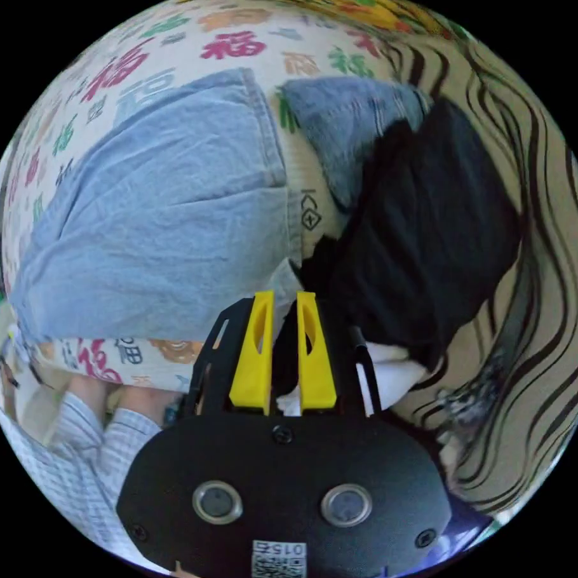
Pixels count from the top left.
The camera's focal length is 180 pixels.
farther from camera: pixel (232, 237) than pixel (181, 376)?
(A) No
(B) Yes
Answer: A
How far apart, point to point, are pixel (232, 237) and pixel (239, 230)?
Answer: 1.3cm
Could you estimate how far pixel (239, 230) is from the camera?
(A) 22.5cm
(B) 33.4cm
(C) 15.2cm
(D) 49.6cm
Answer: A
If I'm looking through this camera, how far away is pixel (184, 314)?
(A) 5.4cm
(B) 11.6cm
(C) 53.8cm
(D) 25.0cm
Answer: D
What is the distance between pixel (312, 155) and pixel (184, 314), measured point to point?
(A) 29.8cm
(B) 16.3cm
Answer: A
